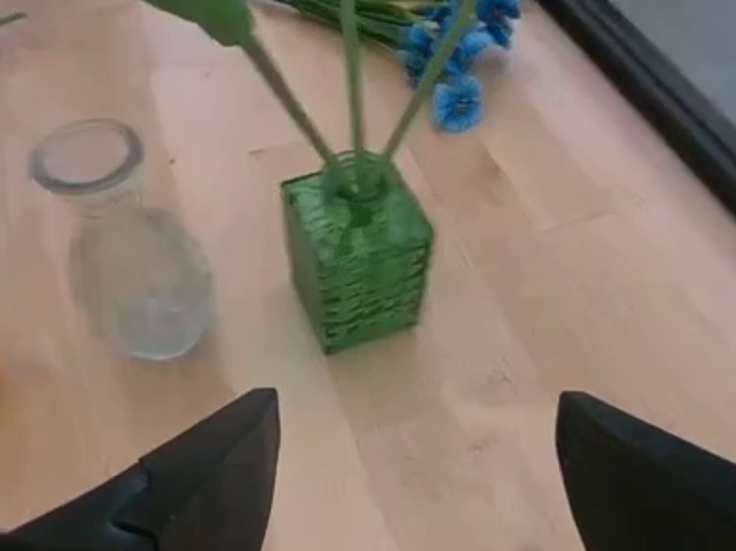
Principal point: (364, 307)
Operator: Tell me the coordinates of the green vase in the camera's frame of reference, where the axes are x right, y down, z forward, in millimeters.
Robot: (-4, -22, 242)
